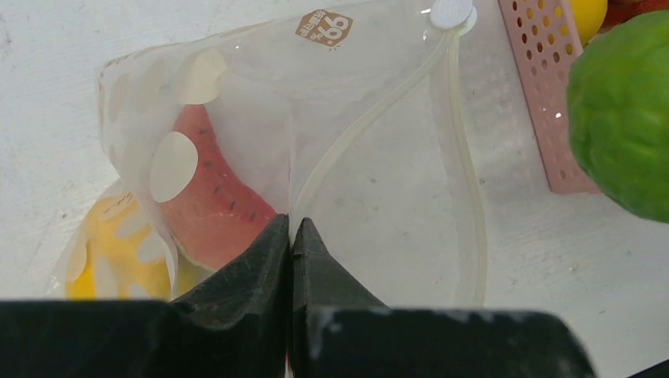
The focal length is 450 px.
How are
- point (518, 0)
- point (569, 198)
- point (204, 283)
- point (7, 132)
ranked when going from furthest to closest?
point (569, 198) → point (518, 0) → point (7, 132) → point (204, 283)

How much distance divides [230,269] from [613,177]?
0.419ft

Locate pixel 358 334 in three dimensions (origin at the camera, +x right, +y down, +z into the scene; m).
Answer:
(0.002, 0.010, 0.032)

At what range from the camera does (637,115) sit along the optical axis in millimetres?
137

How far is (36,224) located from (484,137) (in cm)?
36.4

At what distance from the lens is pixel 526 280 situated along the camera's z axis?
385 mm

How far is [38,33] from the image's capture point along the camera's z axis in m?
0.34

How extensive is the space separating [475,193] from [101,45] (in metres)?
0.33

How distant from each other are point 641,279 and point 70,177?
479 mm

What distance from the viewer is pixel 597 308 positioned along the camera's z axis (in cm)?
39.3

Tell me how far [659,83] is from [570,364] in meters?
0.13

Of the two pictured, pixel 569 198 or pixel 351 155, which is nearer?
pixel 351 155

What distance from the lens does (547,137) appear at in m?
0.38

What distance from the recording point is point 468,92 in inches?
15.53

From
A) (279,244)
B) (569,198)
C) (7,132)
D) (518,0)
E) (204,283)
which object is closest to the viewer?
(204,283)

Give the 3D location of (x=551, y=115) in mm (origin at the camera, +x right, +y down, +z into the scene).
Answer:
(174, -60, 367)

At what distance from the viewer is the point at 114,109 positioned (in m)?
0.34

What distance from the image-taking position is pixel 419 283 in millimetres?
369

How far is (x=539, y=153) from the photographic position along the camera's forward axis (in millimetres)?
399

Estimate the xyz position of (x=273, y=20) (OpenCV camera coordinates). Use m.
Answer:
(-0.051, -0.142, 0.371)

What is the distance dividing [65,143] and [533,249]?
0.39 metres

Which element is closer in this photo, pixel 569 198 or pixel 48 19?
pixel 48 19
